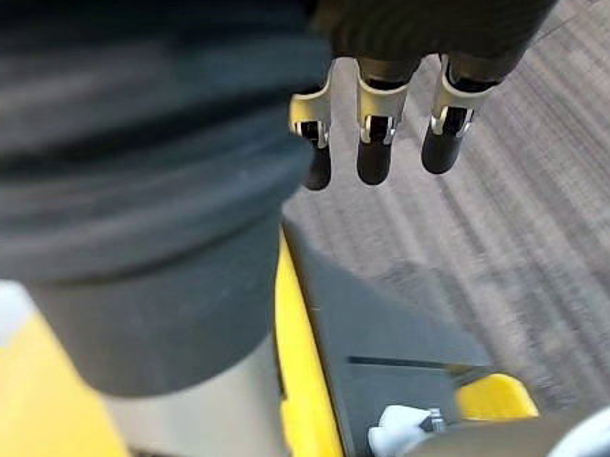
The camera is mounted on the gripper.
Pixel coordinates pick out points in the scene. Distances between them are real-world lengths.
The spot at pixel (x=454, y=71) and the spot at pixel (x=512, y=320) are 477mm apart.
Comparing how far the spot at pixel (x=512, y=320) and the spot at pixel (x=454, y=71) are from the camera, the nearer is the spot at pixel (x=454, y=71).
From where the picture was taken, the spot at pixel (x=511, y=324) is about 500mm away.
